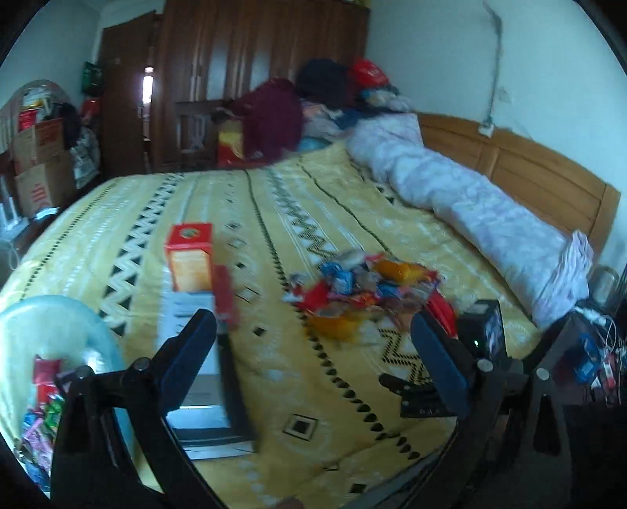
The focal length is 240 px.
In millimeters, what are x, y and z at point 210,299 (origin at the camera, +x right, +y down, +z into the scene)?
(-132, 68, 296)

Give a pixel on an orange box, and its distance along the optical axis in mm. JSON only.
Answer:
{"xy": [190, 258], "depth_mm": 345}

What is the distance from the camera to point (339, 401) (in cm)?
30.9

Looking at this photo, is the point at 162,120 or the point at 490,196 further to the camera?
the point at 162,120

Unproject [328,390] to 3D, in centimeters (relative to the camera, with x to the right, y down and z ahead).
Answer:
(3.0, 22.3, 32.8)

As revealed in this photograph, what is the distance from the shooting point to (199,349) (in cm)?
8.4

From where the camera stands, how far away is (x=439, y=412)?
0.172m

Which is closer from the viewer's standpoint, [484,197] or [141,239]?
[141,239]

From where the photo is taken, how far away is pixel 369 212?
0.904 meters

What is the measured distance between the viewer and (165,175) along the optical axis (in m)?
1.066

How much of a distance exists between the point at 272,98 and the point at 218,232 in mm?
1282

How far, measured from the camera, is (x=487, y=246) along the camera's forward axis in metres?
0.555

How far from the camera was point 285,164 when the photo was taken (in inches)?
55.24

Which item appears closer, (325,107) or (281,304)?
(281,304)

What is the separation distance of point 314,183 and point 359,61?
1349 mm

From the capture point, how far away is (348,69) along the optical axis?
154.3 centimetres

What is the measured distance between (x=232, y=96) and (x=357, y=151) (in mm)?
1277

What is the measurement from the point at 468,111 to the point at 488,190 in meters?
0.647
